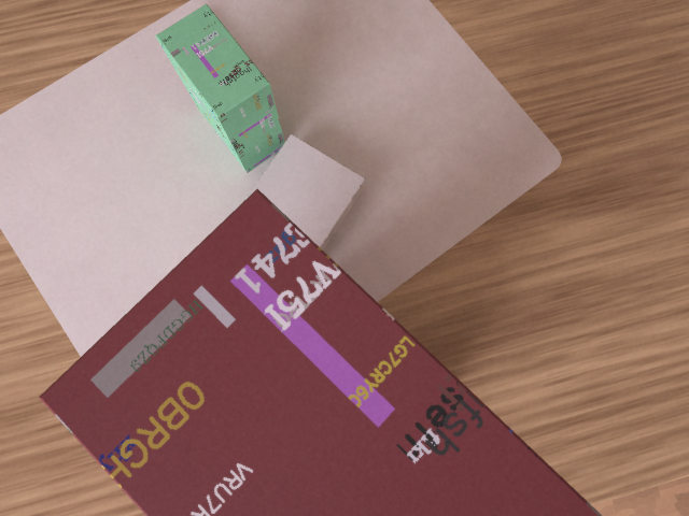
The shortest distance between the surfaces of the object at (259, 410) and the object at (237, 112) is 109 millimetres.
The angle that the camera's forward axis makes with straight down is 10 degrees.
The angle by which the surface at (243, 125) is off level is 90 degrees.
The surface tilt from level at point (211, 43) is 0 degrees.
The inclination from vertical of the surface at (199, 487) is 90 degrees.
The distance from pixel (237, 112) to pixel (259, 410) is 226 millimetres.
